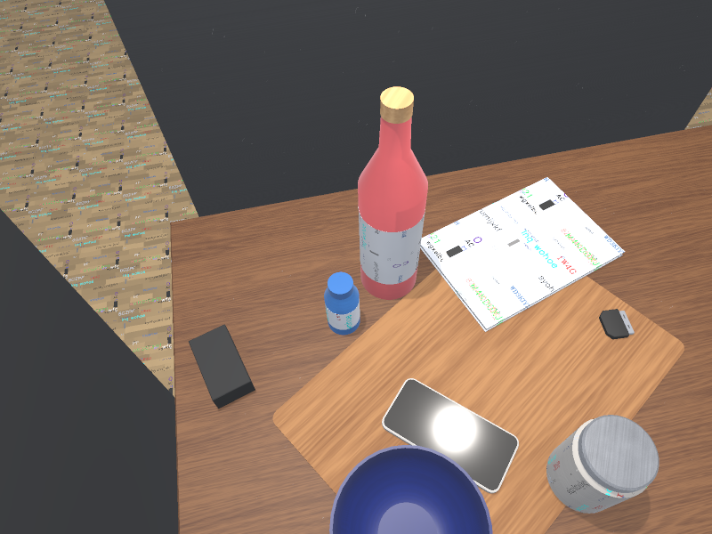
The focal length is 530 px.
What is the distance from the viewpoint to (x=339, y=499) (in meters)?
0.523

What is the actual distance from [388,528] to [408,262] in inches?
11.58

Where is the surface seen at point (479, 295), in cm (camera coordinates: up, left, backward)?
(-3.7, -16.2, -69.3)

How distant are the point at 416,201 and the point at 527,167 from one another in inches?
14.02

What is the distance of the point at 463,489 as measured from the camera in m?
0.540

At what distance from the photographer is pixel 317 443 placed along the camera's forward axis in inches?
23.76

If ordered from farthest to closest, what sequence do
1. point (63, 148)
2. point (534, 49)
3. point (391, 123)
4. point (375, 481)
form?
point (63, 148) > point (534, 49) > point (375, 481) > point (391, 123)

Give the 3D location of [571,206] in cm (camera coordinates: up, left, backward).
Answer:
(8.9, -31.4, -77.0)

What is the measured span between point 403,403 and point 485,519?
15.3cm

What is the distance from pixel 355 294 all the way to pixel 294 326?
0.110 meters

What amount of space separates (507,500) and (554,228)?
37.5 cm

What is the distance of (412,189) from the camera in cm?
54.2

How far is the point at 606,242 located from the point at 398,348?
332 mm

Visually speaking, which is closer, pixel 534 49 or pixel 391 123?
pixel 391 123

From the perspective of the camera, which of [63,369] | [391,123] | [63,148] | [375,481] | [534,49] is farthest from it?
[63,148]

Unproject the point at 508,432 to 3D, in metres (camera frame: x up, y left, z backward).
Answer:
(-0.187, -0.172, -0.597)

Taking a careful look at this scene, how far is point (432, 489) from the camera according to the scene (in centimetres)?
56.2

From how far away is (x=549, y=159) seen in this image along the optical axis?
837 mm

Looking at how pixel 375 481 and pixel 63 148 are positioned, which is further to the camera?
pixel 63 148

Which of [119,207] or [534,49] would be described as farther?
[119,207]

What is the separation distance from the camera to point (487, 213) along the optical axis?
76.7 cm

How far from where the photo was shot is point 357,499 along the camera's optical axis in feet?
1.803

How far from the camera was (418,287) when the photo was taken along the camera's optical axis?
28.04 inches
